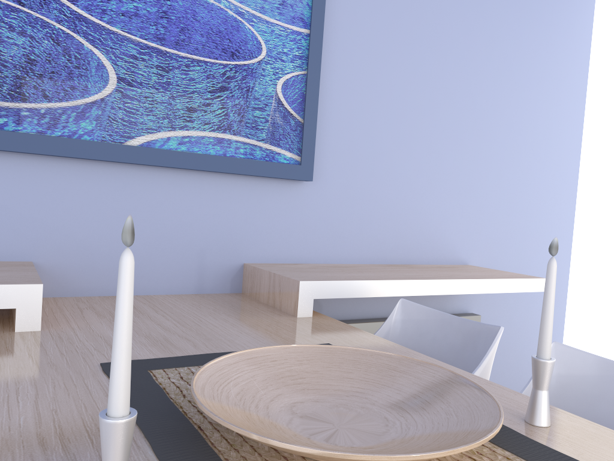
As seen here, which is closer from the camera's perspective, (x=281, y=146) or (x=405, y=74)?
(x=281, y=146)

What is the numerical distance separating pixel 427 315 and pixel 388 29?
4.48 ft

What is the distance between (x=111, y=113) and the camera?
5.89 ft

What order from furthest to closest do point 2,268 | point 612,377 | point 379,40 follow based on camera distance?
point 379,40 > point 2,268 > point 612,377

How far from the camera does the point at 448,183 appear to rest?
8.85 ft

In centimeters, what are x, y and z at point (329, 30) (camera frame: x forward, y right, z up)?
(228, 10, 86)

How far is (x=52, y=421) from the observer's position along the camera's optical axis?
33.4 inches

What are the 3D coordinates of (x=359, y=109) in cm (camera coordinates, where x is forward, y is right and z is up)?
(239, 24, 54)

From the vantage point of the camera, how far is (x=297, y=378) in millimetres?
1017

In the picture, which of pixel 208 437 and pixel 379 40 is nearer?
pixel 208 437

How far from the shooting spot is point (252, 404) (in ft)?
2.90

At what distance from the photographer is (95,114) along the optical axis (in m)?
1.77

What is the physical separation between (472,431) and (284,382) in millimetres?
359

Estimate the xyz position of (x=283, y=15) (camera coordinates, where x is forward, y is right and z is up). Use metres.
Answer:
(2.09, -0.09, 0.84)

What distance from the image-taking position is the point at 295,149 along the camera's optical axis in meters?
2.16

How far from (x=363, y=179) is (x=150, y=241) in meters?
0.99

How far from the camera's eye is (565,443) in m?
0.91

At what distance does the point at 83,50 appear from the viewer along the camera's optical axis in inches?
68.3

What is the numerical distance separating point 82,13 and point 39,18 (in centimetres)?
13

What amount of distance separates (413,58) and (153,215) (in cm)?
143

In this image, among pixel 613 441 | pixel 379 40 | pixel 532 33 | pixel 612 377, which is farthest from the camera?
pixel 532 33

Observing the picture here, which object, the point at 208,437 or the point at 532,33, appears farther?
the point at 532,33

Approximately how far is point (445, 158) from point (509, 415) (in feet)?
6.01
